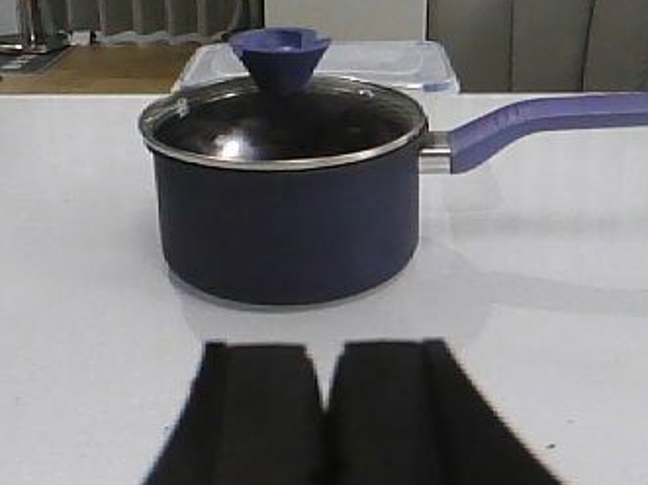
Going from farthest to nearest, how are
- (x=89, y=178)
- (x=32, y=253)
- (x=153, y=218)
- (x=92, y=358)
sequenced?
(x=89, y=178) → (x=153, y=218) → (x=32, y=253) → (x=92, y=358)

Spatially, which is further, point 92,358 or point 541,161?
point 541,161

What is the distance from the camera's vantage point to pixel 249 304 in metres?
0.55

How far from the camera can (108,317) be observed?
1.772 ft

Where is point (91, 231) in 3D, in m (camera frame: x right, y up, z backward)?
(-0.156, 0.007, -0.645)

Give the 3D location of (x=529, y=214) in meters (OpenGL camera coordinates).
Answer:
(0.140, 0.020, -0.659)

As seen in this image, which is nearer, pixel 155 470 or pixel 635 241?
pixel 155 470

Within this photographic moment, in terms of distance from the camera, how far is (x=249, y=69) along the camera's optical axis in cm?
56.4

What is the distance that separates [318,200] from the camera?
51.4cm

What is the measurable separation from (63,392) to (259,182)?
14.2 centimetres

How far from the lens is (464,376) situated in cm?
10.9

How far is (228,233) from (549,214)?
0.799 ft

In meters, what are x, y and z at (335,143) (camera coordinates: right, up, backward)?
(0.007, 0.055, -0.531)

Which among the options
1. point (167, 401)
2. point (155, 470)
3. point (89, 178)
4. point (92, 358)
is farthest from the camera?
point (89, 178)

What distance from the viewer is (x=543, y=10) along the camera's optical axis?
5.114ft

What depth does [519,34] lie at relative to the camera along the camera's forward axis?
1577mm

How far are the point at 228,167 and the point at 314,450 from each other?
1.373 ft

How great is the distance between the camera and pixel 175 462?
3.69 inches

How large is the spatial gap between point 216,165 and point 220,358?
40.4cm

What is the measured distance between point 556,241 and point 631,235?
0.164 ft

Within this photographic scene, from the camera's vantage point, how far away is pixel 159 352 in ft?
1.66

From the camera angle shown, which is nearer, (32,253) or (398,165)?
(398,165)

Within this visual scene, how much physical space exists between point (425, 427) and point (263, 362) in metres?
0.02
